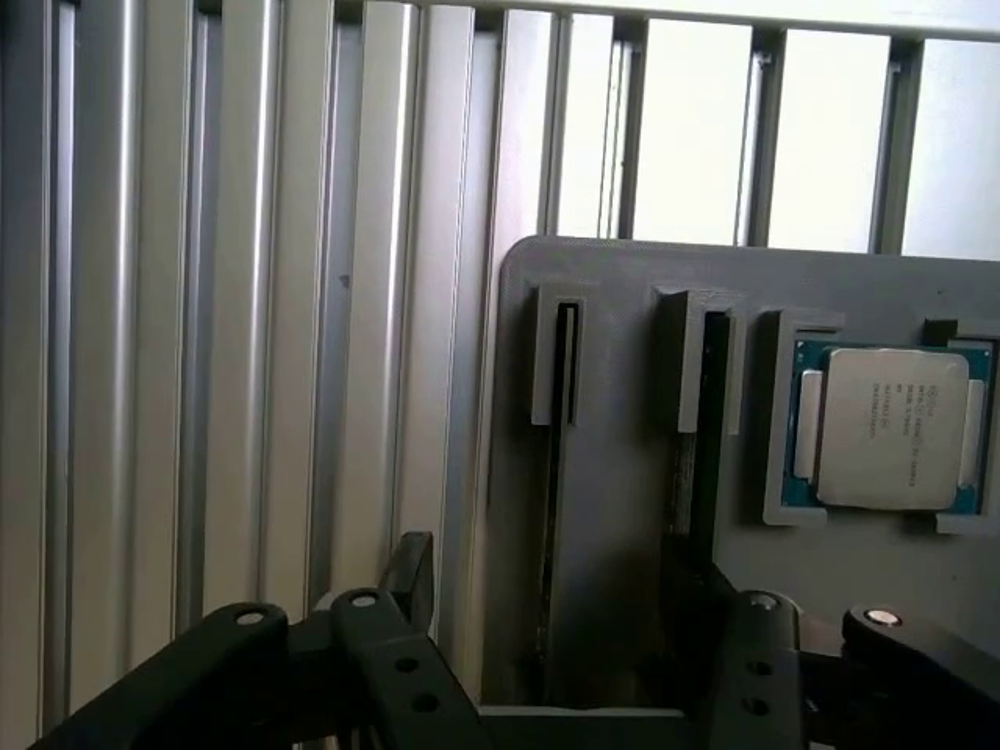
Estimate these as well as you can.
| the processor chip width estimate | 3.8cm |
